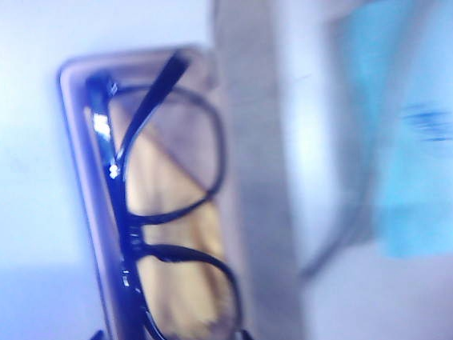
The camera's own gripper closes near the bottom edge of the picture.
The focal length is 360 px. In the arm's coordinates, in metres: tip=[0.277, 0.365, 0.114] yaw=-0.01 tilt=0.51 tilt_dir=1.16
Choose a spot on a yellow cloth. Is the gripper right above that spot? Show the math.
Yellow cloth: at (181, 266)
Where the gripper would land: (155, 253)
Offset right in the picture ~ 0.013 m
Offset up in the picture ~ -0.007 m
Picture right, in the arm's axes = (cos(yaw), sin(yaw)) = (cos(-0.01), sin(-0.01)) = (1.000, -0.010)
Picture up, in the arm's axes = (-sin(yaw), cos(yaw)) = (0.010, 1.000)
Move = offset right * picture right + offset up * picture up = 0.013 * (1.000, -0.010) + (-0.007) * (0.010, 1.000) = (0.013, -0.007) m
New position = tip + move = (0.277, 0.365) + (0.013, -0.007) = (0.290, 0.358) m
Distance to move = sqrt(0.013**2 + (-0.007)**2) = 0.015 m
Lined up (within 0.02 m)? 0.015 < 0.02, so yes
